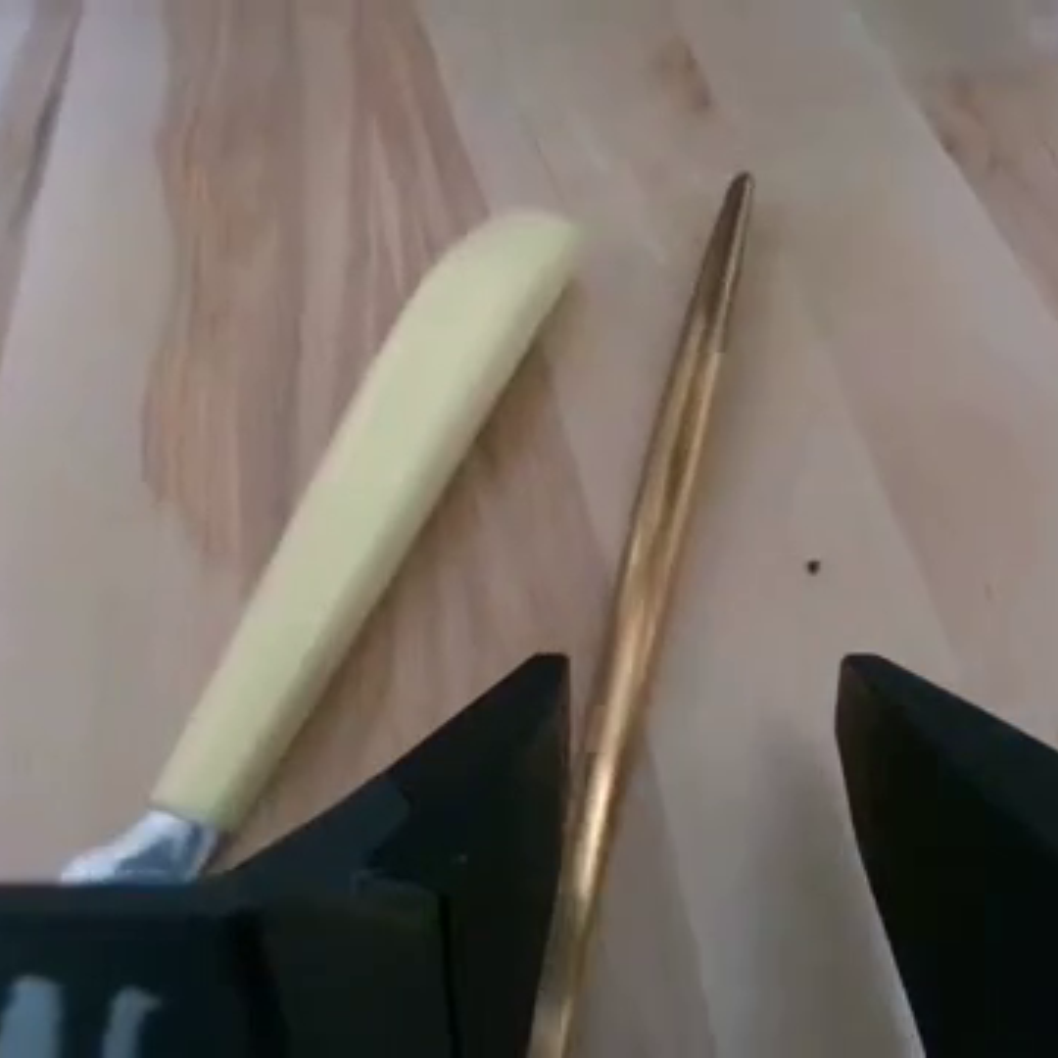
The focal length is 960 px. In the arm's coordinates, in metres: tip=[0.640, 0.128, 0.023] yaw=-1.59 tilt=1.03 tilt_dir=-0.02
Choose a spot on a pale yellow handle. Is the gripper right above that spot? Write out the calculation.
Pale yellow handle: pixel (480, 304)
Spot straight below the gripper: (709, 747)
Gap right in the picture ≈ -0.031 m
Gap up in the picture ≈ 0.063 m
Picture right, in the arm's axes = (cos(yaw), sin(yaw)) = (cos(-1.59), sin(-1.59)) = (-0.019, -1.000)
Picture up, in the arm's axes = (-sin(yaw), cos(yaw)) = (1.000, -0.019)
Move = gap right × picture right + gap up × picture up = -0.031 × (-0.019, -1.000) + 0.063 × (1.000, -0.019) = (0.064, 0.030) m
New position = tip + move = (0.640, 0.128) + (0.064, 0.030) = (0.704, 0.158) m
Length of the move = √(0.064² + 0.030²) = 0.071 m
Lined up (within 0.02 m)? 0.071 ≥ 0.02, so no
